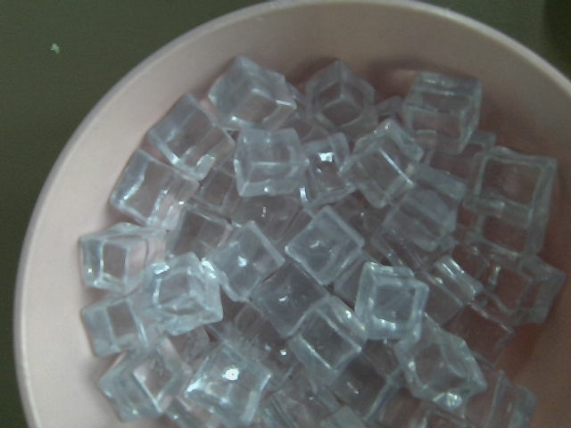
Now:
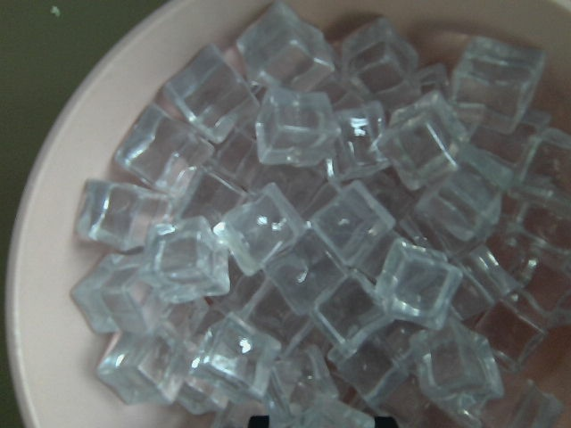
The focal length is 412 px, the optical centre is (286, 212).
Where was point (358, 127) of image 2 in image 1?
[324, 157]
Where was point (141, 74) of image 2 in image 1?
[126, 124]
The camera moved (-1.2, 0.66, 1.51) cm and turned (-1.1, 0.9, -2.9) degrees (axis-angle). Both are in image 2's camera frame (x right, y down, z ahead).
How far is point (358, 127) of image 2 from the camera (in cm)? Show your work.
Match in image 1: (324, 157)
Lens distortion: small
Without the rotation = (324, 157) rotated by (1.1, -0.9, 2.9) degrees = (321, 151)
Shift in x = 321 - 358 = -37 px
Pixels from centre = 321 - 286 = 35 px
Depth = (focal length × move right - pixels from centre × move ahead) / shift = (412 × (-1.2) - 35 × 1.51) / (-37) = (-494.4 - 52.85) / (-37) = -547.25 / (-37) = 14.8 cm
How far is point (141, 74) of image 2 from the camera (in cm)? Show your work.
Match in image 1: (126, 124)
Lens distortion: small
Without the rotation = (126, 124) rotated by (1.1, -0.9, 2.9) degrees = (123, 107)
Shift in y = 107 - 74 = 33 px
Pixels from centre = 107 - 212 = -105 px
Depth = (focal length × move down - pixels from centre × move ahead) / shift = (412 × 0.66 - (-105) × 1.51) / 33 = (271.92 - (-158.55)) / 33 = 430.47 / 33 = 13.0 cm
